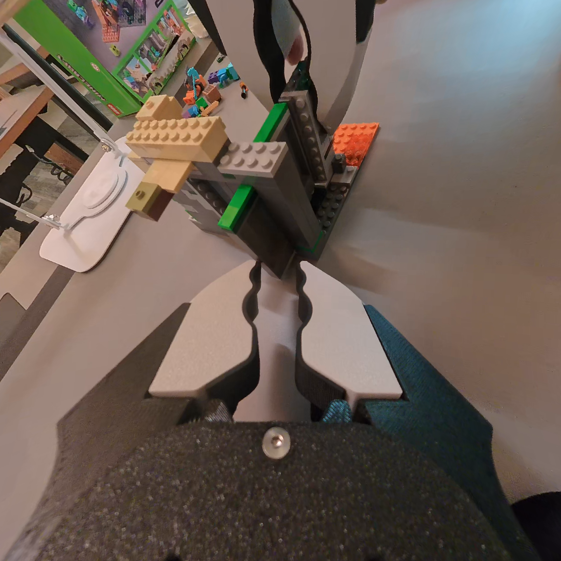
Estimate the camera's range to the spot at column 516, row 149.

146 millimeters

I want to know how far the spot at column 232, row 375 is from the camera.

67 millimeters

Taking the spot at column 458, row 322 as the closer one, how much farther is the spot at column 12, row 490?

70 millimeters

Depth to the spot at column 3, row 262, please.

2194 millimeters

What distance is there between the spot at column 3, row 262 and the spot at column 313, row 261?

3299 millimeters

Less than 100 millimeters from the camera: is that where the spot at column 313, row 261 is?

no

